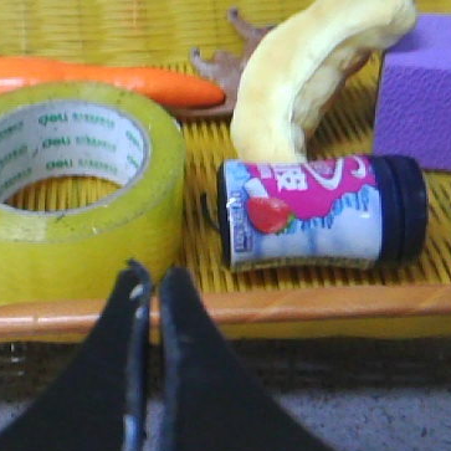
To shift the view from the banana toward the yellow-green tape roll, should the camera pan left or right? Left
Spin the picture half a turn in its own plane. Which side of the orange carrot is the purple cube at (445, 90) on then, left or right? Left
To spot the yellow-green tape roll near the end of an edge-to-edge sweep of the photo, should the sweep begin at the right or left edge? Right
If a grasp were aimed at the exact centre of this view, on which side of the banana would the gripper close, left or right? Left
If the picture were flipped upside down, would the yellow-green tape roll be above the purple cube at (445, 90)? Yes
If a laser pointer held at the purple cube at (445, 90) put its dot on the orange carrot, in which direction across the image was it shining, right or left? Left
